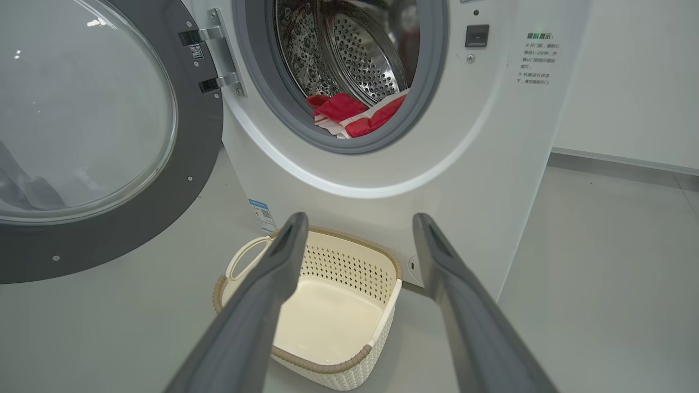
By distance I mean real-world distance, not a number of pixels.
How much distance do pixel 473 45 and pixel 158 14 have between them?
0.376 m

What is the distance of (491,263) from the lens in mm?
382

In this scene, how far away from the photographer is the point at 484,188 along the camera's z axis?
1.057 ft

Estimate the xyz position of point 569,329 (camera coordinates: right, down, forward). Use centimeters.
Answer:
(36.9, 22.3, 43.0)

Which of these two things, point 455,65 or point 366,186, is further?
point 366,186

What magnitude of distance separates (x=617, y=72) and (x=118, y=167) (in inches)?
38.72

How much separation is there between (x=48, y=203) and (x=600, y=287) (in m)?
0.848

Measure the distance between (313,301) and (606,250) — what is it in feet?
2.026

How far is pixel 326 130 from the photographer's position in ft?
1.490

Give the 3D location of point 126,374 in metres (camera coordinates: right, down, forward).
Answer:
(-0.378, 0.309, 0.443)

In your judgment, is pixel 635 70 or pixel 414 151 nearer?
pixel 414 151

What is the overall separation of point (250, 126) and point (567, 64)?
44.3 cm

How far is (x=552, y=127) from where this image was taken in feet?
0.827

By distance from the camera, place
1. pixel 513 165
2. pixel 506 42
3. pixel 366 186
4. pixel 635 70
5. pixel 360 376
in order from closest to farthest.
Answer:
pixel 506 42
pixel 513 165
pixel 360 376
pixel 366 186
pixel 635 70

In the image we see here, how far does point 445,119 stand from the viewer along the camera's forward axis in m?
0.315

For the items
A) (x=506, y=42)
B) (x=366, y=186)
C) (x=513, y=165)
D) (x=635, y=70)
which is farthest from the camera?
(x=635, y=70)

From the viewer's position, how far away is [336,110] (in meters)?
0.463

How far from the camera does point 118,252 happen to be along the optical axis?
36.0 centimetres

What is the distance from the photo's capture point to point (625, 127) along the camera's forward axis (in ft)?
2.121

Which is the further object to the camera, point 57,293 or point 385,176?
point 57,293

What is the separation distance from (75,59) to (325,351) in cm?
51.1

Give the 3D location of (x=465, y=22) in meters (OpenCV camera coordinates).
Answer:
(0.113, -0.165, 0.252)

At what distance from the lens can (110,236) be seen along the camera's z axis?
13.69 inches
